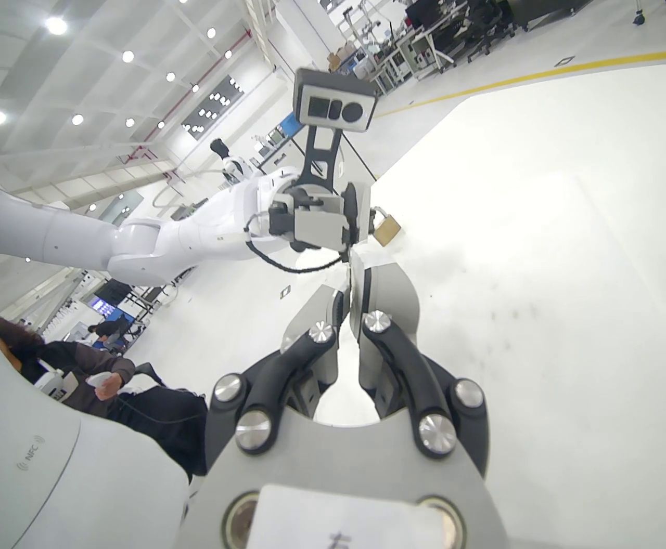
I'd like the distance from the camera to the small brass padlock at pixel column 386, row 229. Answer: 0.409m
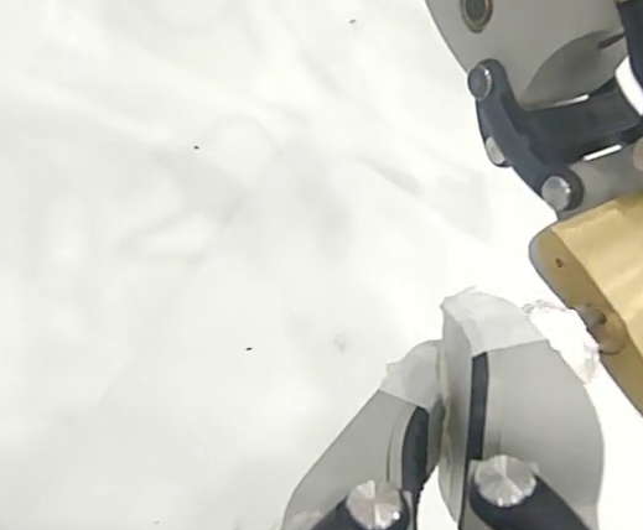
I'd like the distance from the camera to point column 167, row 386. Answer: 0.270m
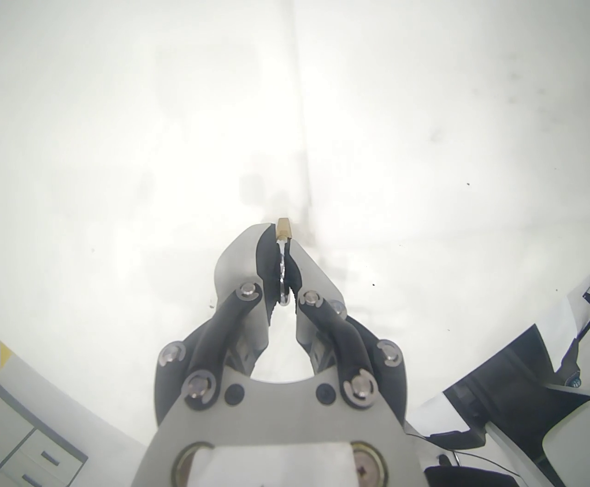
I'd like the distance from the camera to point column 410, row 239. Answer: 0.174m
